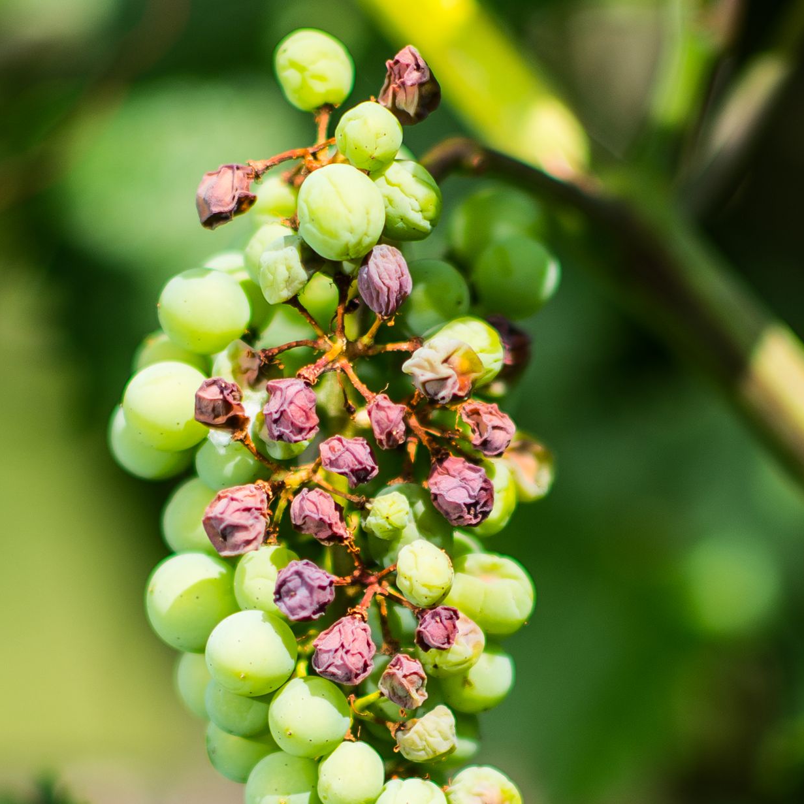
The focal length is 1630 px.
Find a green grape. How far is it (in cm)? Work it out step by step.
Pixel: (190, 598)
Endpoints: (170, 645), (208, 556)
Apparent size = sqrt((208 - 170)^2 + (645 - 556)^2) = 97 px
Actual size: about 1.5 cm
Depth = focal length * actual size / apparent size = 1630 * 1.5 / 97 = 25.2 cm
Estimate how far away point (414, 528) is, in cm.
24.0
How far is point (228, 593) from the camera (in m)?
0.251
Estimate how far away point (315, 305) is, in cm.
24.6
